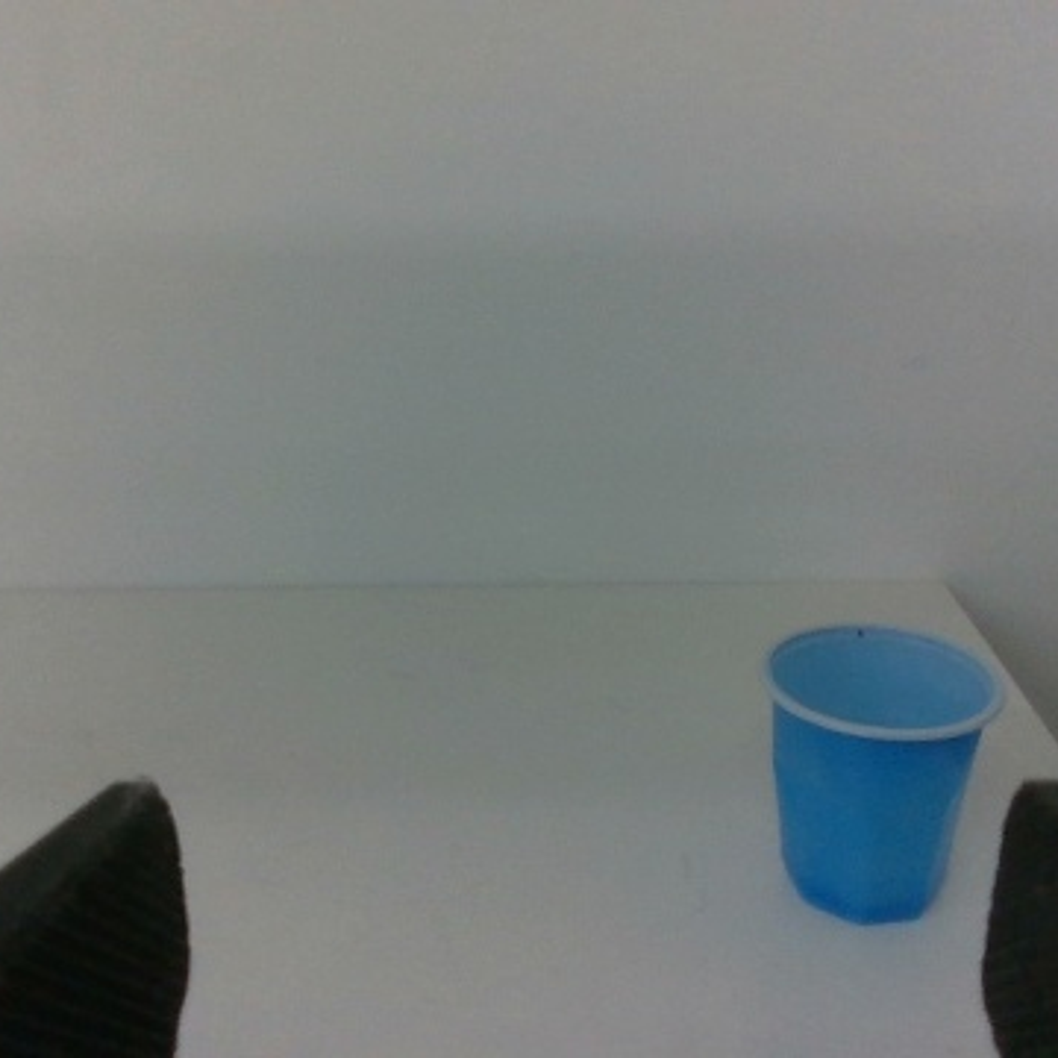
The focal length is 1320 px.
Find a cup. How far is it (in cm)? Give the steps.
Pixel: (889, 700)
Endpoints: (884, 627), (884, 921)
Span in pixels = 921 − 627 = 294 px
Physical span ≈ 9.2 cm
Distance from the camera = focal length × physical span / span in pixels = 1320 × 9.2 / 294 = 41.3 cm
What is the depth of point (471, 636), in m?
0.623
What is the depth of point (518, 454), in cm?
64.1
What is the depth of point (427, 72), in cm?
57.0
